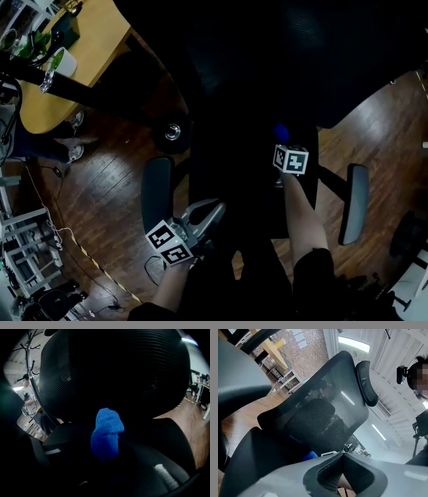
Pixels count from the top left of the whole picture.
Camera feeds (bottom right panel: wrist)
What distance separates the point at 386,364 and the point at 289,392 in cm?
349.3

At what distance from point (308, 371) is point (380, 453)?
5406 millimetres

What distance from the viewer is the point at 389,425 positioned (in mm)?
2192

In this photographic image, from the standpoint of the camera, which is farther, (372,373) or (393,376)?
(372,373)

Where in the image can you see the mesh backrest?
[325, 410]

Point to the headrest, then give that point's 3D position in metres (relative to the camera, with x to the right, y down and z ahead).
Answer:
(367,383), at (0.296, -0.216, 0.397)

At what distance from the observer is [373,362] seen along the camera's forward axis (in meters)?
1.533

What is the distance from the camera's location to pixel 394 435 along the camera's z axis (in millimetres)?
1971

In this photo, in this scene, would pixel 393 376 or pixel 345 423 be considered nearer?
pixel 345 423

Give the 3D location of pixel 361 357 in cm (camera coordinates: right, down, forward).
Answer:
(119.0, -194.4, 176.6)

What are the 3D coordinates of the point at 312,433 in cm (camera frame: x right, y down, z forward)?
(-4.7, 8.7, 30.0)

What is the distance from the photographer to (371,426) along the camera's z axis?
3.118m

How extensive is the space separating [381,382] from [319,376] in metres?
2.358

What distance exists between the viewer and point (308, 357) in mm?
2284

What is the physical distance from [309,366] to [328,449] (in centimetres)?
309.6

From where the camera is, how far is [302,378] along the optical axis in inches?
111.16

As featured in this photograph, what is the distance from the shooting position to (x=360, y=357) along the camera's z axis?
1814 mm

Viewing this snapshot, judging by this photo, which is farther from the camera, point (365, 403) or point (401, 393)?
point (401, 393)

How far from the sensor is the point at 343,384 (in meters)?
0.317
